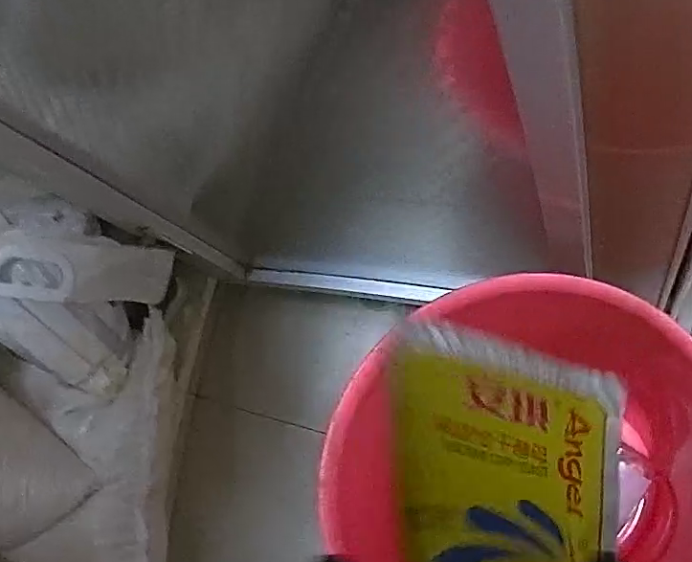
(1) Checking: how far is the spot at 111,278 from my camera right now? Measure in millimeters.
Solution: 450
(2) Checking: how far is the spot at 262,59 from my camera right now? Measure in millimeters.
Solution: 212
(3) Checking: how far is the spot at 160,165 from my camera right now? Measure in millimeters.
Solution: 344
